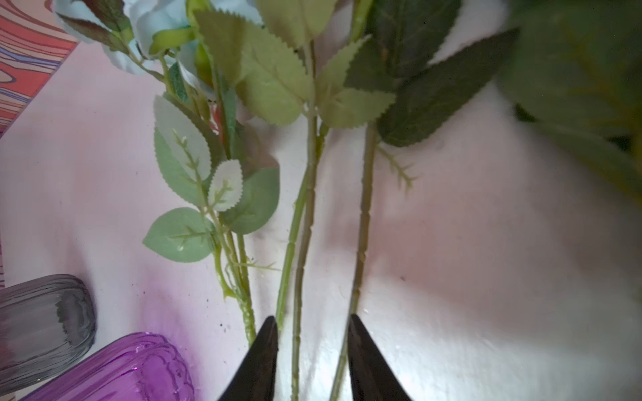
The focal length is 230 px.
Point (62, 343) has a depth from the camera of 237 mm.
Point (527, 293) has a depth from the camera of 88 mm.
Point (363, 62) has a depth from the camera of 81 mm.
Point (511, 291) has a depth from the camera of 90 mm.
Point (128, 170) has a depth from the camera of 224 mm.
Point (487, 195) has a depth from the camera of 93 mm.
